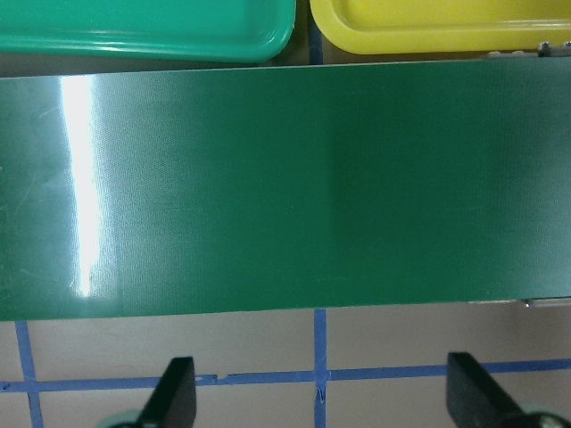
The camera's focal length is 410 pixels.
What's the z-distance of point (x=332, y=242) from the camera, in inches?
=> I'd estimate 10.3 in.
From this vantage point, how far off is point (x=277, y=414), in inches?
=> About 14.2 in from the camera.
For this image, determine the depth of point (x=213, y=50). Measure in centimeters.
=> Its depth is about 27.9 cm.
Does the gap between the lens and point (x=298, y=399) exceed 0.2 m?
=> yes
